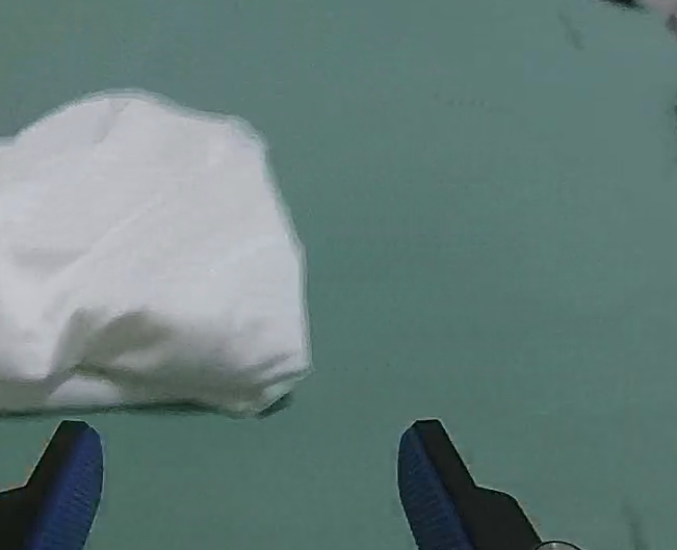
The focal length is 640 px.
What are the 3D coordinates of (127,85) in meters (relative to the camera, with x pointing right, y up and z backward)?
(-0.172, 0.157, -0.494)

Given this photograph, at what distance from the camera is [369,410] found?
1.094 feet

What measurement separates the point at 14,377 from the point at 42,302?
0.123 ft

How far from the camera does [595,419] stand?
0.37 meters

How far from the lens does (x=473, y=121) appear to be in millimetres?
608

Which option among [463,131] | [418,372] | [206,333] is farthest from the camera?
[463,131]

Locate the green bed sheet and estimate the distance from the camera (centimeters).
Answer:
(466, 165), 54.1 centimeters

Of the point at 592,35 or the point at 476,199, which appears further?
the point at 592,35

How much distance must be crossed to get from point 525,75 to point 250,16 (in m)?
0.34

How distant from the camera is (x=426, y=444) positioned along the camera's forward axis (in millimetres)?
117

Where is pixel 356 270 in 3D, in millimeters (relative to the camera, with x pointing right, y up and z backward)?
(11, 3, -408)

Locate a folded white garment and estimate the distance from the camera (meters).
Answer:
(92, 261), 0.285 meters

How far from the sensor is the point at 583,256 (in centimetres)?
49.4

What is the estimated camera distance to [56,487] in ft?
0.31

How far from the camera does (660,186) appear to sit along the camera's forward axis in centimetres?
64.0

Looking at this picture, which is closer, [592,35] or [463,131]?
[463,131]

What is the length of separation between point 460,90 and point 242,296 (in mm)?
443

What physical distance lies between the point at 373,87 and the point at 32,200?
0.38 metres

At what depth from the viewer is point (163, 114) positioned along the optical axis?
14.31 inches
